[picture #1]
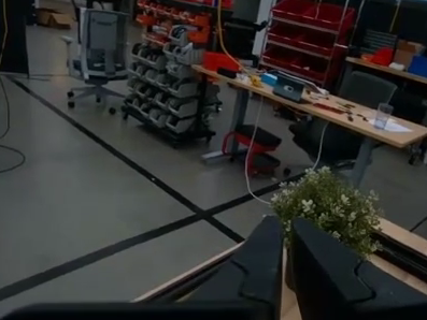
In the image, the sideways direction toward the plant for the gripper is right.
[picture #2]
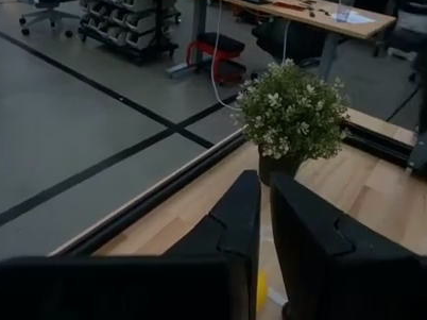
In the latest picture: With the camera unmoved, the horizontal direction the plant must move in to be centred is left.
